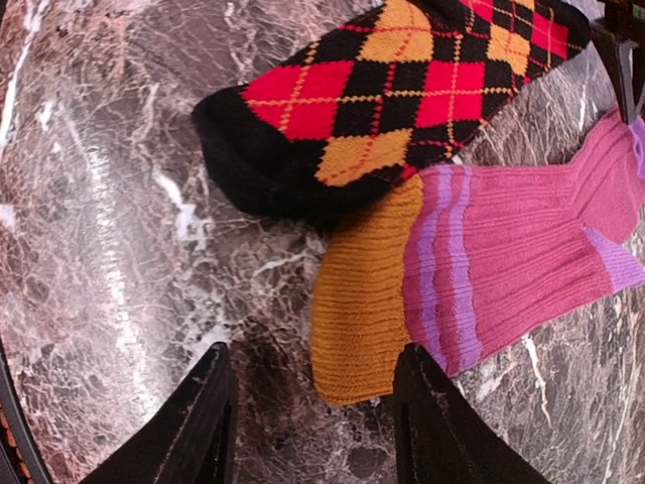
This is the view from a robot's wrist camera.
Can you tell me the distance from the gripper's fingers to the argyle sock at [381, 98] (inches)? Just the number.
4.1
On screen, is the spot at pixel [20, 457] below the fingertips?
yes
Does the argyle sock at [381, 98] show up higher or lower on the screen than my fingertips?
higher
